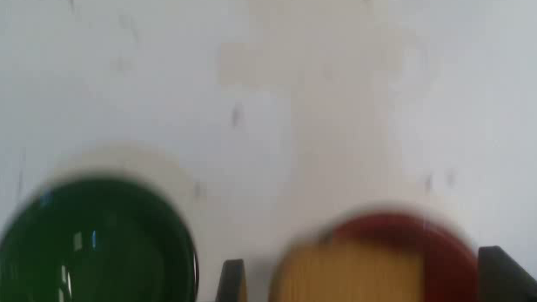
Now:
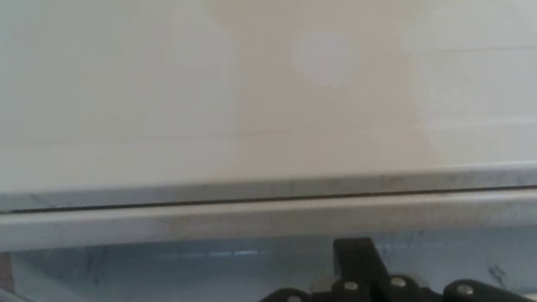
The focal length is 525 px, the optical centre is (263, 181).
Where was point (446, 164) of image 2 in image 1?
out of view
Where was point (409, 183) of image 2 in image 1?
out of view
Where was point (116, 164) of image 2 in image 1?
out of view
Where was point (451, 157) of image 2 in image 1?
out of view
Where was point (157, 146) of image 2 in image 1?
out of view
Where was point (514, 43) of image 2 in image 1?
out of view
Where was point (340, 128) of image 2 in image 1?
out of view
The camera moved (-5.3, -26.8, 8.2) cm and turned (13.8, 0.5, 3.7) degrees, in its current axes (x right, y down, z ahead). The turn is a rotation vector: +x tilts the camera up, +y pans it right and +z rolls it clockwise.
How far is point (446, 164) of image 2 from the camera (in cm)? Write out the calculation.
Match in image 1: out of view, so can't triangulate
Depth by eye ≈ 19.4 cm
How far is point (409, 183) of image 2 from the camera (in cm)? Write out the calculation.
Match in image 1: out of view, so can't triangulate
Depth by eye ≈ 19.9 cm
